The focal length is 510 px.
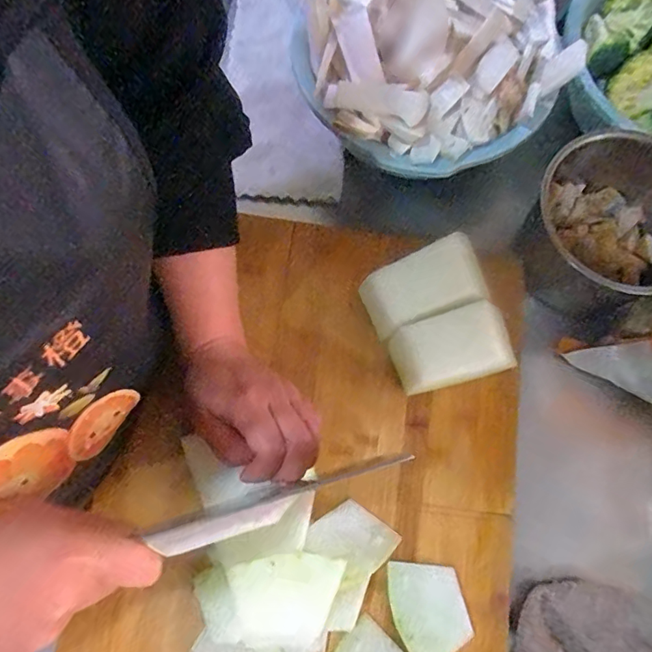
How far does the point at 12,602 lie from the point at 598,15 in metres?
0.588

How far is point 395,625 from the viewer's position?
35.3 cm

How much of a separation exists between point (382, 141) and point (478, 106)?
0.078 meters

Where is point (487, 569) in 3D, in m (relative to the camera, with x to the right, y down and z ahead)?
(0.121, 0.182, 0.369)

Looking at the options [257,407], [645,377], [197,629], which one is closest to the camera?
[257,407]

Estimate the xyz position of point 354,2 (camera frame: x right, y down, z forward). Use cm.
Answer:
(2.2, -24.4, 39.3)

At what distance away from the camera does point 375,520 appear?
37.3 centimetres

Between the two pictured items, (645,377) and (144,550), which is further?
(645,377)

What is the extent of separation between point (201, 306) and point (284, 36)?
314mm

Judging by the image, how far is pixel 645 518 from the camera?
0.400 m

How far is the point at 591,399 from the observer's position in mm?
437

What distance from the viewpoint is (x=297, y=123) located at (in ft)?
1.584

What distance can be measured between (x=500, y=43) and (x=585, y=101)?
0.296 ft

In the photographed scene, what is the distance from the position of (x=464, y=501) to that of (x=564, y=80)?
0.336 meters

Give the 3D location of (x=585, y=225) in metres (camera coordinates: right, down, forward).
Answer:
(0.230, -0.089, 0.444)

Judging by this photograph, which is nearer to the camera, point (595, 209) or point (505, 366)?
point (505, 366)

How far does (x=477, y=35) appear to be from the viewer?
0.394m

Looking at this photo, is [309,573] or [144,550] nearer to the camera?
[144,550]

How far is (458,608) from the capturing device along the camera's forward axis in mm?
354

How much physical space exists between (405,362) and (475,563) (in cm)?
15.9

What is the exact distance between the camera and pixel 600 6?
1.539 ft

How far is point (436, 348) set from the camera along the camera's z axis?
370 mm

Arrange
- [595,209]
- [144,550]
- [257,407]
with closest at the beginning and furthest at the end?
[144,550], [257,407], [595,209]
